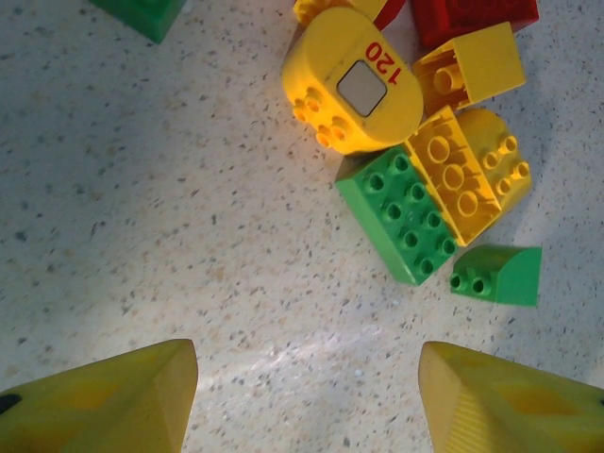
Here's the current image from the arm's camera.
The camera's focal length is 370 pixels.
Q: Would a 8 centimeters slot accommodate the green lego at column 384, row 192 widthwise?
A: Yes.
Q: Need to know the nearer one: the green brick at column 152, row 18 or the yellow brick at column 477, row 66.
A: green brick
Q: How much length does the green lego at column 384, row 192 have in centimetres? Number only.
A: 6.2
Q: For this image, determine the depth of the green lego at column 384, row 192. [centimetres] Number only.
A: 17.0
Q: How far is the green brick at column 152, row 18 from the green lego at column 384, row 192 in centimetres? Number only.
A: 11.9
